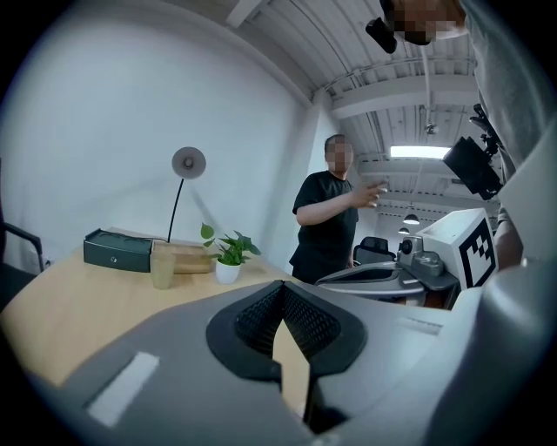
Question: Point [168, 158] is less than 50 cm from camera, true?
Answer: no

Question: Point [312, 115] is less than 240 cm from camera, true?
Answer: yes

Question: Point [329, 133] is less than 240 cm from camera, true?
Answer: yes

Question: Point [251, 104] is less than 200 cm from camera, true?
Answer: yes

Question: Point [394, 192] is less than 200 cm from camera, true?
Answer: no

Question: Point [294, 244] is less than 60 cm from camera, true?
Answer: no

